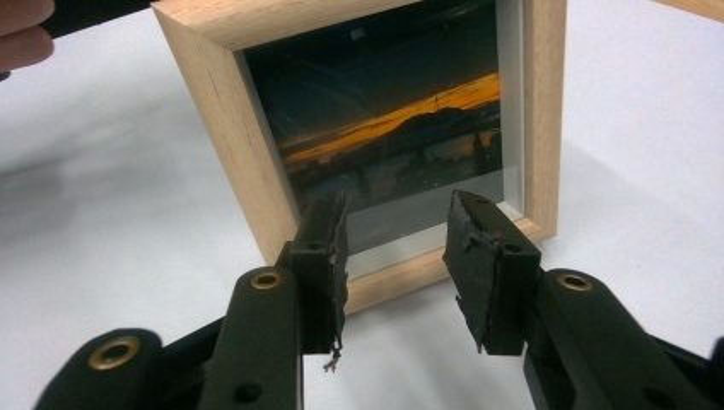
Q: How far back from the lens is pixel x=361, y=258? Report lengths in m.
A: 0.158 m
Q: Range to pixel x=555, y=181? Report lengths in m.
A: 0.148 m
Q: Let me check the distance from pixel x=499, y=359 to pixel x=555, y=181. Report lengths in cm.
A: 7.3 cm
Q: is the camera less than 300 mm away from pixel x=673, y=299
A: Yes
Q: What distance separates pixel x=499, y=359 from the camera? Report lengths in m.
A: 0.144 m
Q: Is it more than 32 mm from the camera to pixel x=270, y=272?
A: Yes
